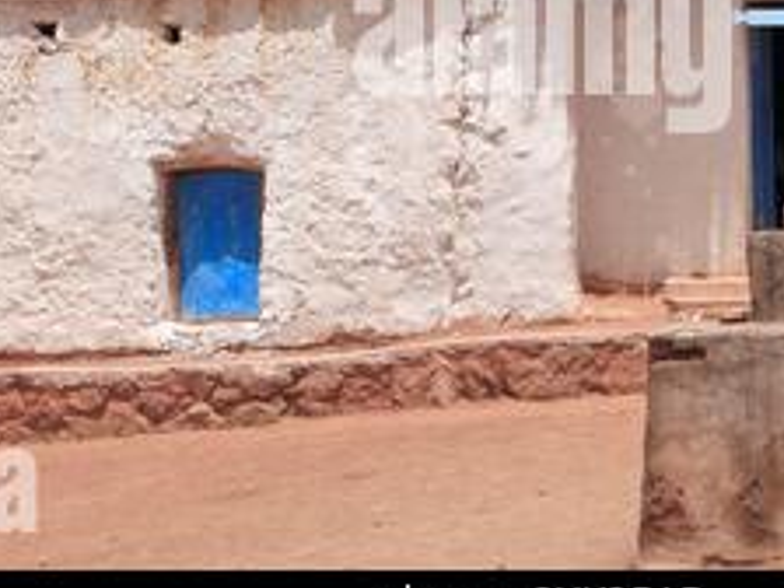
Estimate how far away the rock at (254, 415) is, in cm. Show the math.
Opposite edges: (232, 415), (283, 411)
True span ~ 37.8 cm
Span in pixels = sqrt((283 - 232)**2 + (415 - 411)**2) = 51 px
Focal length ~ 1480 px
Depth = focal length * true span / span in pixels = 1480 * 37.8 / 51 = 1096.9 cm
